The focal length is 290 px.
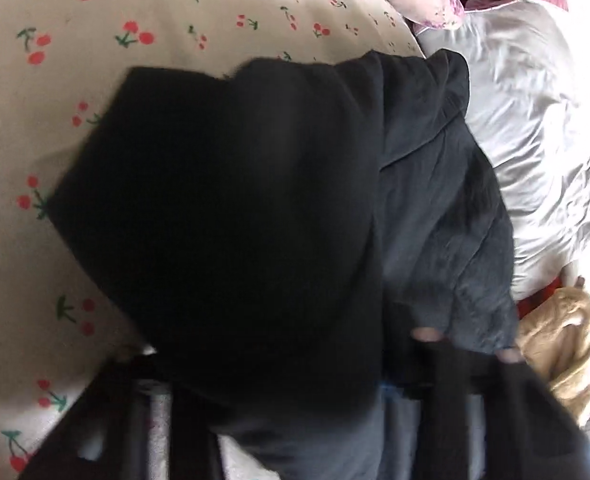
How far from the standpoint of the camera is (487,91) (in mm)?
439

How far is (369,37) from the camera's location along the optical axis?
0.653ft

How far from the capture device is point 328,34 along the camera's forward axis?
0.548ft

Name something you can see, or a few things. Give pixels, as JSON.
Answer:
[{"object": "cherry-print bedsheet", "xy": [43, 27]}, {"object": "large black garment", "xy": [252, 213]}]

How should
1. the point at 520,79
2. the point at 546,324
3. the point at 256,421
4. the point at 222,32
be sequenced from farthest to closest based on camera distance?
the point at 546,324 > the point at 520,79 > the point at 222,32 > the point at 256,421

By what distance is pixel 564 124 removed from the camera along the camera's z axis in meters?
0.446

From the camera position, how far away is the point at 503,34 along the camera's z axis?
399 millimetres

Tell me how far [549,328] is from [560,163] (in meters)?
0.435

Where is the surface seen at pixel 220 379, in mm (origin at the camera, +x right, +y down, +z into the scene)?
(-20, 38, 71)

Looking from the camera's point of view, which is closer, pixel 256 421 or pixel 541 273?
pixel 256 421

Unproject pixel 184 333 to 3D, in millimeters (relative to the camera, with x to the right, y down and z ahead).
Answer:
(-30, 26, 74)

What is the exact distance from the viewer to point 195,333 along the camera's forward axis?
7.4 cm

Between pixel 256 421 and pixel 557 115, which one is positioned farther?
pixel 557 115

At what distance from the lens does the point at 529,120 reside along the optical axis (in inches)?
16.93

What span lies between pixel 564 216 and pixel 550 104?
30.4 centimetres

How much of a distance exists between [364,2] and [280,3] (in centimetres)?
12.8

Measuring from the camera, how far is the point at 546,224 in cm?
51.9

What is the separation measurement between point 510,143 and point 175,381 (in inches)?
26.52
